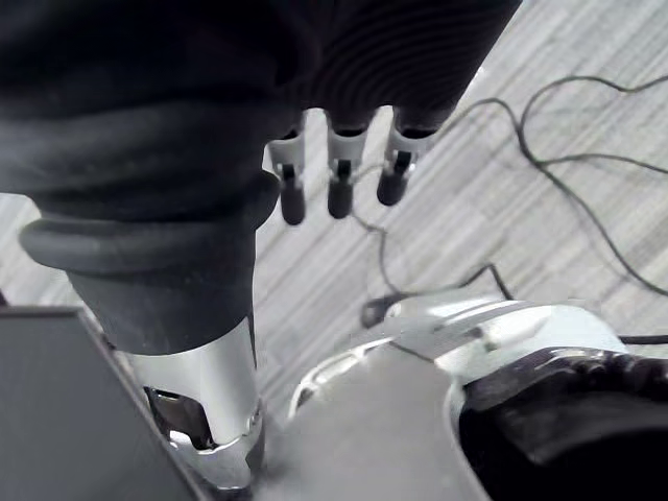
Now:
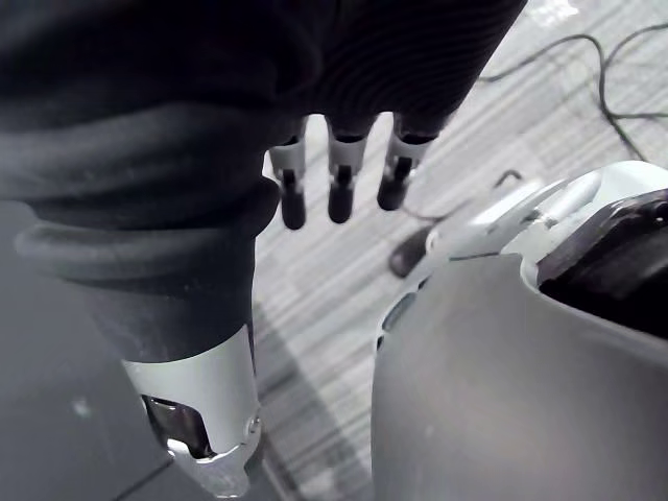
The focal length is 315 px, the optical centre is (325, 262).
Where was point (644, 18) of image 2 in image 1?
[552, 69]
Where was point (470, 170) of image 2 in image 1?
[419, 232]
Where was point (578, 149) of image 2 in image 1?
[515, 199]
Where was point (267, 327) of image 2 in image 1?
hidden
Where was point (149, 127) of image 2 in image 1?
on the gripper
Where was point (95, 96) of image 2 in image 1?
on the gripper
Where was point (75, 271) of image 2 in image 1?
on the gripper
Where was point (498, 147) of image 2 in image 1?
[440, 207]
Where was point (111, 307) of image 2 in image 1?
on the gripper
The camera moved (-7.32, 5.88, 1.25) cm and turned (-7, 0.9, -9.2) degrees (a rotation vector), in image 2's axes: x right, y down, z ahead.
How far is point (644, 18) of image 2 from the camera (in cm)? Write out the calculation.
Match in image 1: (552, 69)
Lens distortion: too large to triangulate
Depth ≈ 43.7 cm
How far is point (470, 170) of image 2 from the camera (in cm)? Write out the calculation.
Match in image 1: (419, 232)
Lens distortion: small
With the camera's turn undone = (419, 232) rotated by (7, -0.9, 9.2) degrees = (422, 208)
Shift in x = 422 − 470 = -48 px
Pixels from centre = 422 − 325 = 97 px
Depth = (focal length × move right − pixels from centre × move ahead) / shift = (315 × (-7.32) − 97 × 1.25) / (-48) = (-2305.8 − 121.25) / (-48) = -2427.05 / (-48) = 50.6 cm
